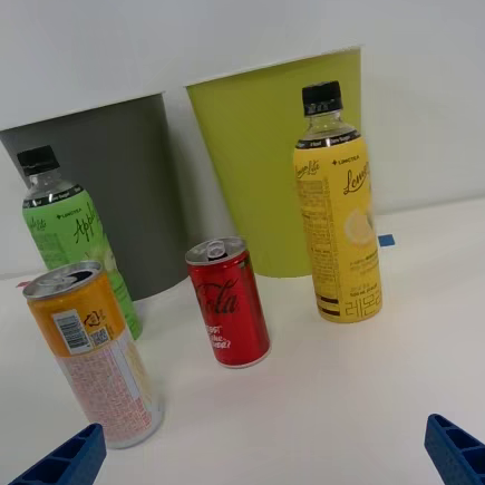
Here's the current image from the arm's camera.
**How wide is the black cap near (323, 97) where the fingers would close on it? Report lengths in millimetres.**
Roughly 20 millimetres.

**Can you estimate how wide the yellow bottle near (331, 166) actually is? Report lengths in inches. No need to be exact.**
Roughly 2 inches.

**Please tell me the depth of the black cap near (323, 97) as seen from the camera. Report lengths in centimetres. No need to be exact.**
Roughly 34 centimetres.

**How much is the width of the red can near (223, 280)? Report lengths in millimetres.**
Roughly 50 millimetres.

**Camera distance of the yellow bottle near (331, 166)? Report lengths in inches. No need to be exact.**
Roughly 14 inches.

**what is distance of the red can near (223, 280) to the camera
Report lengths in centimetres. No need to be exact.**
Roughly 35 centimetres.

